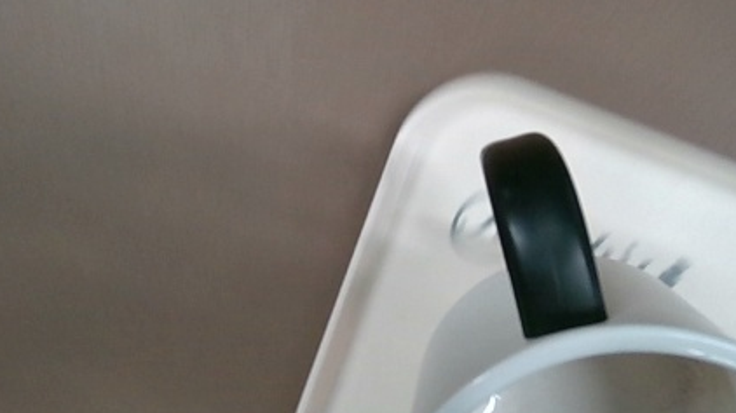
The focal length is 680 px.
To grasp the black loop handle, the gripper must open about 0.014 meters.
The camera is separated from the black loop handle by 0.112 meters.
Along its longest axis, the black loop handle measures 0.034 meters.
